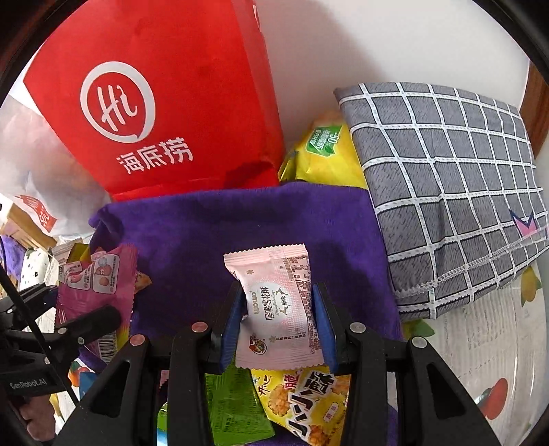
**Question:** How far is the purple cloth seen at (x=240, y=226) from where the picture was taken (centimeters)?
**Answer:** Around 20.6 centimeters.

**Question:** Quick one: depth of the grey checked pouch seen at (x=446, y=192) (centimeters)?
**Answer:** Around 14.6 centimeters.

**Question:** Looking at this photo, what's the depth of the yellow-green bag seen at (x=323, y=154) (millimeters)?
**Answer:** Around 185 millimeters.

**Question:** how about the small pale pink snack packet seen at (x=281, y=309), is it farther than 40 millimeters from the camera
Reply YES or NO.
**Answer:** YES.

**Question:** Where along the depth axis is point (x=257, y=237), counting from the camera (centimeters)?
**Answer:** Around 19.8 centimeters.

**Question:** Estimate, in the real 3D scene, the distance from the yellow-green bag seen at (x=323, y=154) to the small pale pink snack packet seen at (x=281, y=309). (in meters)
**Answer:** Around 0.143 meters.

